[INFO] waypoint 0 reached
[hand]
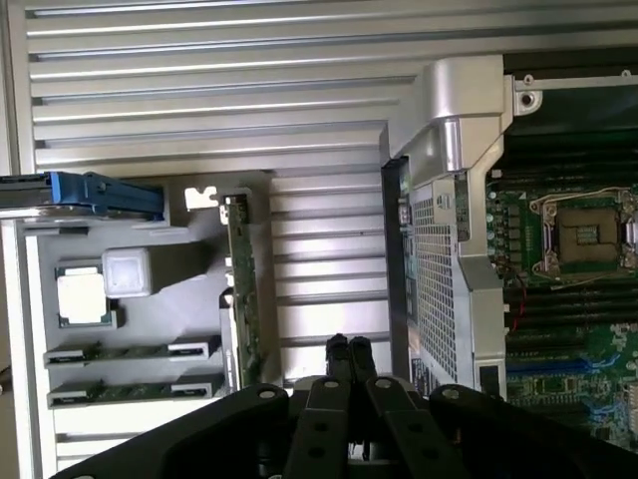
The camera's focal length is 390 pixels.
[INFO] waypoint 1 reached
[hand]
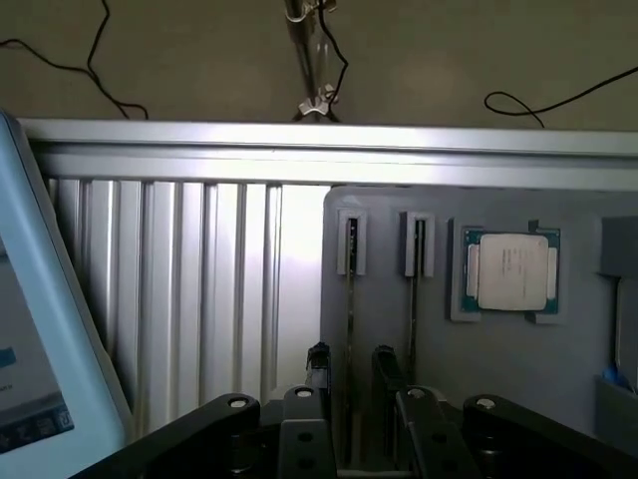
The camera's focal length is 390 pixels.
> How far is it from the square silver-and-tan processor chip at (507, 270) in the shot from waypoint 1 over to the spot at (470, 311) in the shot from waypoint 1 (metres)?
0.030 metres
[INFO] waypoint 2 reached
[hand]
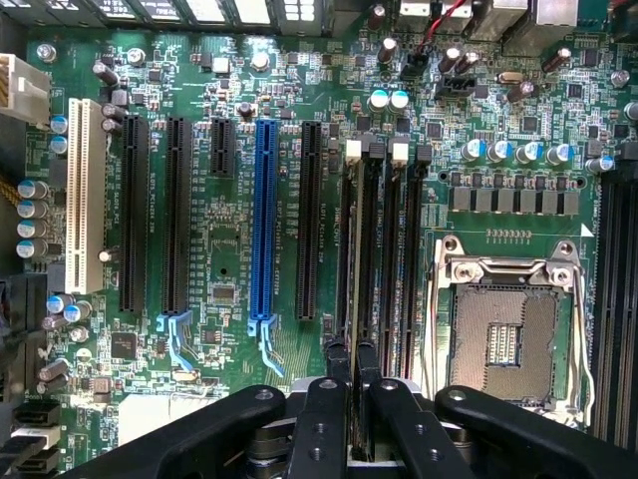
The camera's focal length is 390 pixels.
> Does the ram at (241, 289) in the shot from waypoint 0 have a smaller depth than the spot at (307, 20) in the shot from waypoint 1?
Yes
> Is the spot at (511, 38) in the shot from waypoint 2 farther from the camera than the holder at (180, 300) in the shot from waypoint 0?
No
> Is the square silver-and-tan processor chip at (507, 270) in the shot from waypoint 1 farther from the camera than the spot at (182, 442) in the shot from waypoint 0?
Yes
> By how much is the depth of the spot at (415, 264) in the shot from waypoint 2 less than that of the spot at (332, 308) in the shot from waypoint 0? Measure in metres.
0.185 metres
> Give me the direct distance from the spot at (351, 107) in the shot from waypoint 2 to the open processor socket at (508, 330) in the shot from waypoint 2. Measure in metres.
0.130 metres
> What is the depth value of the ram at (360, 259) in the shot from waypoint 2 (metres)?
0.183 metres
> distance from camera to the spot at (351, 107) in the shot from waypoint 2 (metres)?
0.185 metres
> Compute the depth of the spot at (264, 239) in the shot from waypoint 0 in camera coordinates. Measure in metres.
0.361 metres
